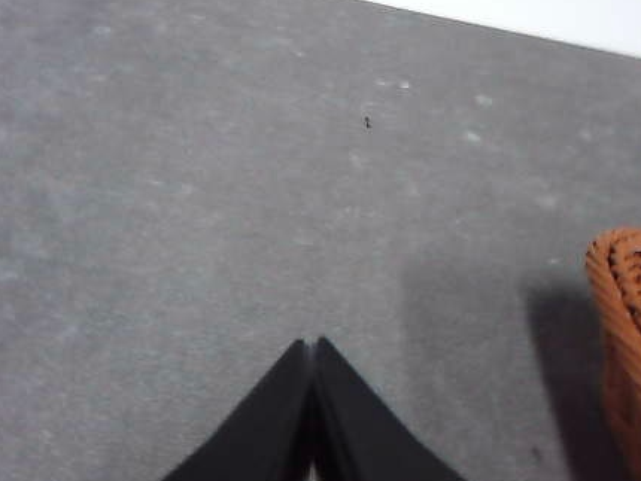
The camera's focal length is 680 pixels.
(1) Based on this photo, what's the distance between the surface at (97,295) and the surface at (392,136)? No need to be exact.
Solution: 10 in
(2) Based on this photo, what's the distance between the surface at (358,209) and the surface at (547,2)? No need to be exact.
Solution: 18 in
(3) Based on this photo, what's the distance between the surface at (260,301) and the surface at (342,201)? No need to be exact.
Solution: 4 in
